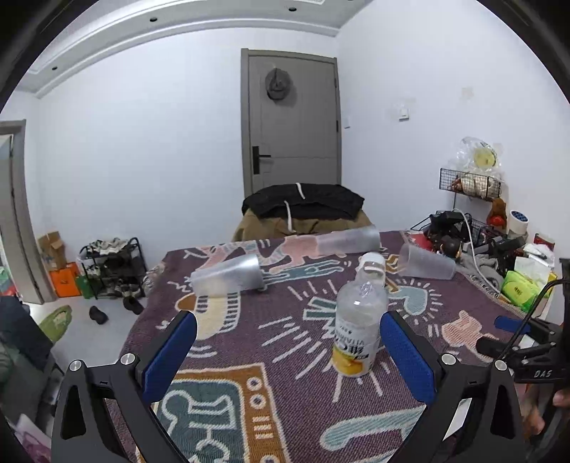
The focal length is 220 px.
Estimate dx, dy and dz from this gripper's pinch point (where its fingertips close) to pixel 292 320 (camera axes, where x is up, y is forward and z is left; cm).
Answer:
(-9.5, 24.7, -1.0)

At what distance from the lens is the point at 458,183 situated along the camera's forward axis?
68.2 centimetres

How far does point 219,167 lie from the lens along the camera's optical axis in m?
1.634

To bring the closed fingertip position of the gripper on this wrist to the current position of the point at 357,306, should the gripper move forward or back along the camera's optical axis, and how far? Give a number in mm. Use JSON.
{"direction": "forward", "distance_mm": 87}

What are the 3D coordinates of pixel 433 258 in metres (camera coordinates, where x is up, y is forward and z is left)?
(-0.026, 0.450, -0.357)

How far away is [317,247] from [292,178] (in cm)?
134.1

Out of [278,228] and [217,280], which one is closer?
[217,280]

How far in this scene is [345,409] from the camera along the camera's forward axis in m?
0.209

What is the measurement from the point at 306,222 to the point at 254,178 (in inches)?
41.10

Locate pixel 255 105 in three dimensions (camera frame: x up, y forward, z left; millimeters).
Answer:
(1150, 1501, 259)

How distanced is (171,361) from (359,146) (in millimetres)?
1790

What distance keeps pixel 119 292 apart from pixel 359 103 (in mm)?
2561

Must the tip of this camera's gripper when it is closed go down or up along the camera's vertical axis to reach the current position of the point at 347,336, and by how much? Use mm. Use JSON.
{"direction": "down", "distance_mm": 66}

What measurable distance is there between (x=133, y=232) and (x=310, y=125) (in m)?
1.809

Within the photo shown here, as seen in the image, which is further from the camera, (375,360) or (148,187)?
(148,187)

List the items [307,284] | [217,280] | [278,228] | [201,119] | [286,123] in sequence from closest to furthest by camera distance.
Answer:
[217,280] < [307,284] < [278,228] < [201,119] < [286,123]

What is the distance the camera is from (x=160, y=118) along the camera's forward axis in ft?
4.364

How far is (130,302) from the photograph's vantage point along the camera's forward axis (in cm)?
142.1

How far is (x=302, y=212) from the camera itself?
858 millimetres

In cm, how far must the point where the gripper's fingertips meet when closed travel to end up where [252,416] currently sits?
18.8

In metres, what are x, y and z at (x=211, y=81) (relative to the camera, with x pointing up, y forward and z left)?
(1.352, 1.327, 0.612)

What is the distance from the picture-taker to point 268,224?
82.8 centimetres

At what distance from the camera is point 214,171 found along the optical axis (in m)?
1.634

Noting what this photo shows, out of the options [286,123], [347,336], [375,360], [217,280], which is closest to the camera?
[347,336]

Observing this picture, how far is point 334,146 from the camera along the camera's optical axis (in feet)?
5.895

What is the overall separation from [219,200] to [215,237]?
0.324m

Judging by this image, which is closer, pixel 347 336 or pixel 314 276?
pixel 347 336
